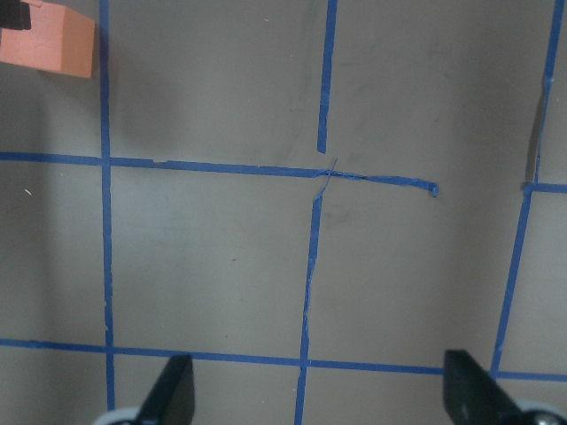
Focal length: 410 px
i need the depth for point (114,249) 0.492 m.
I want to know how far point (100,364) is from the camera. 0.524 m.
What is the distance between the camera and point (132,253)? 0.492 m.
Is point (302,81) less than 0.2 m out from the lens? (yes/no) No.
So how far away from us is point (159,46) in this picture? 0.443 m.
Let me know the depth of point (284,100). 0.452 m.
